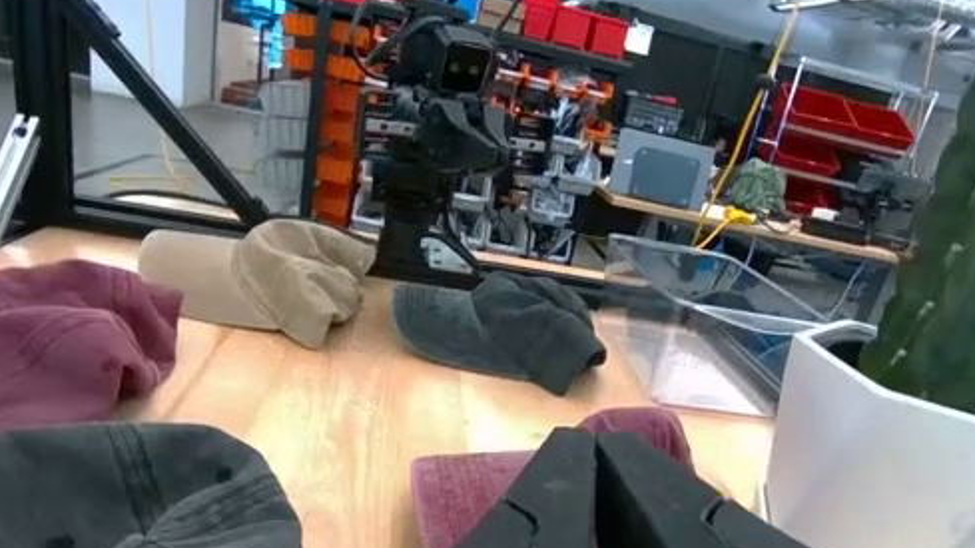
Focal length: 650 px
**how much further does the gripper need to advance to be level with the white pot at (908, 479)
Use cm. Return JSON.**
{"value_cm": 17}

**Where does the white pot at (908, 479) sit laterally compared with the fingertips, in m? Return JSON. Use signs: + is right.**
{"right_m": 0.17}

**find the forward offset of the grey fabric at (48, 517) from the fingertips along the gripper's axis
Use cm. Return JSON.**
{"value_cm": 13}

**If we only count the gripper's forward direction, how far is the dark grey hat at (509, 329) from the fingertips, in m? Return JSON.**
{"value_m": 0.43}

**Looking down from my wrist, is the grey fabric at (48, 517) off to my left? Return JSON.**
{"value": true}

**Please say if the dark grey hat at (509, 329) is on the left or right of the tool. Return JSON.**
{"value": "left"}

